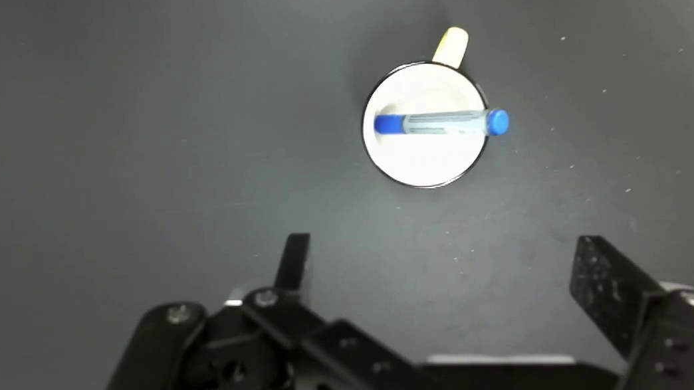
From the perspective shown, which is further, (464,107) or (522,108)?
(522,108)

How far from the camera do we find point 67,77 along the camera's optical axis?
18.18 inches

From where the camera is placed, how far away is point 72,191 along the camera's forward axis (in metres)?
0.485

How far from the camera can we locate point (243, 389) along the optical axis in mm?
117

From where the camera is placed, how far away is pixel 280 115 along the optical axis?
0.454 m

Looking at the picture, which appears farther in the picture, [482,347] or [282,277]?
[482,347]

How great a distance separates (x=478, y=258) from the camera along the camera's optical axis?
46.8 centimetres

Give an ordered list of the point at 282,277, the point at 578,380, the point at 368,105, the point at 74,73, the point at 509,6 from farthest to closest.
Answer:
the point at 74,73, the point at 509,6, the point at 368,105, the point at 282,277, the point at 578,380

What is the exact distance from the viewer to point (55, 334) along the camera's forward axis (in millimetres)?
520

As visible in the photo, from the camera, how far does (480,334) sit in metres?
0.483

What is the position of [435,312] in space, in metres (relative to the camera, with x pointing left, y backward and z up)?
(-0.088, -0.482, -0.117)

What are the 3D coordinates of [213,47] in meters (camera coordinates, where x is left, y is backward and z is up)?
(0.121, -0.446, 0.134)

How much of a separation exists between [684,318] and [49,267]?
1.810 ft

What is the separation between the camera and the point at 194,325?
0.343ft

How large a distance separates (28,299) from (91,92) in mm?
231

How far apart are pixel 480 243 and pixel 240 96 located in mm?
265

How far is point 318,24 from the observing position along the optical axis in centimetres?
43.5

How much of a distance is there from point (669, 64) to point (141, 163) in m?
0.488

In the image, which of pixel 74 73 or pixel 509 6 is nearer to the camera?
pixel 509 6

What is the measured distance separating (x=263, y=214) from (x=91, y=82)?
0.662 feet

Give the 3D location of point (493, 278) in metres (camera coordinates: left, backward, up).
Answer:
(-0.142, -0.471, -0.081)

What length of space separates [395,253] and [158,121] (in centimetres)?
25.8

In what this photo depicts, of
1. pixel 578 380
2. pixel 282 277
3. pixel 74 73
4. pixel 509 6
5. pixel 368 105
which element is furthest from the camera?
pixel 74 73
